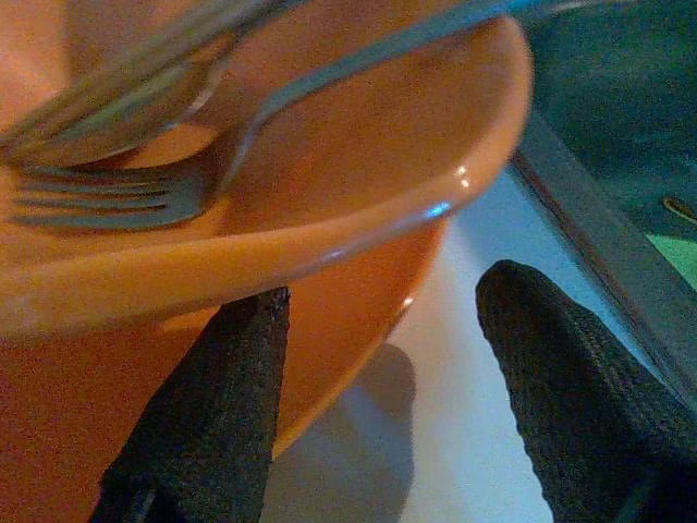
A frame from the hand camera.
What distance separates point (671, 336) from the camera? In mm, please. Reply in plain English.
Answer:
Its depth is about 124 mm.
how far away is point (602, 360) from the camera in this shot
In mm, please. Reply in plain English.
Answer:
Depth: 65 mm.
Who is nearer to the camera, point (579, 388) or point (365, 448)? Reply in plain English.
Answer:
point (579, 388)
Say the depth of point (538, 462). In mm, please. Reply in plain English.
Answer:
About 76 mm from the camera.
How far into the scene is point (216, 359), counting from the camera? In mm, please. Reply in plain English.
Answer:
The camera is 68 mm from point (216, 359).
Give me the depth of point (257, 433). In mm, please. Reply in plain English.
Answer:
Close to 72 mm.
